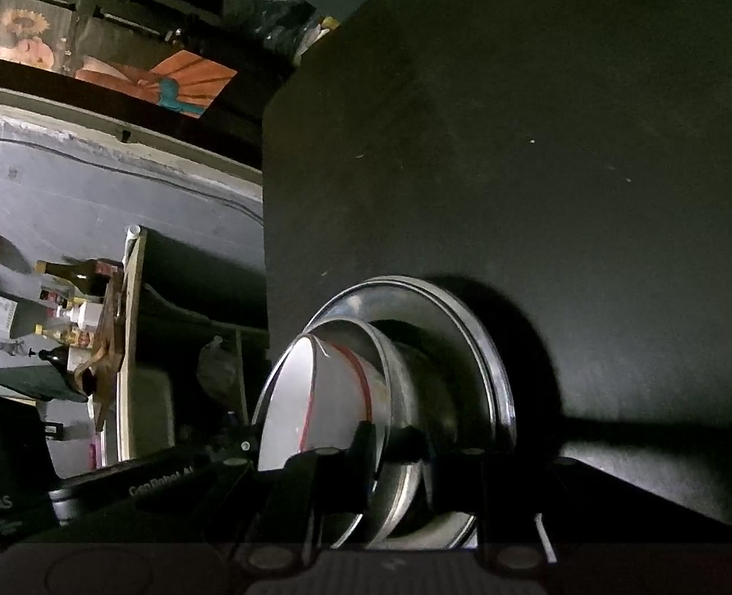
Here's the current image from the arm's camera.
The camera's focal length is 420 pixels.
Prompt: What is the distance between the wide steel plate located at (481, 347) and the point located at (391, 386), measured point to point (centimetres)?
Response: 4.1 centimetres

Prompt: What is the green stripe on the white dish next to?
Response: The stripe is red, not green.

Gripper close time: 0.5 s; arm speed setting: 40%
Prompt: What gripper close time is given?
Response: The gripper close time is 0.5 s.

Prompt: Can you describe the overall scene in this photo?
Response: A black gripper reaches toward a nested stack of dishes on a dark tabletop, with a white dish sitting inside shiny metal ones. To the left, bottles stand on a ledge near a grey wall, and the room is dimly lit.

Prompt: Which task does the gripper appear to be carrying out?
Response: It seems to be stacking or unstacking dishes on a dark table.

